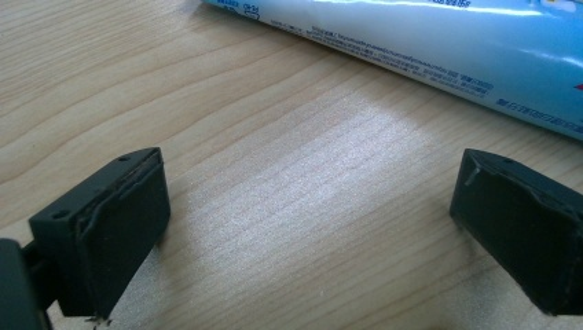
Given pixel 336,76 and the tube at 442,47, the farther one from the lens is pixel 336,76.
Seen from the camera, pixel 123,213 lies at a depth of 66 mm.
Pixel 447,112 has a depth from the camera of 115 mm.
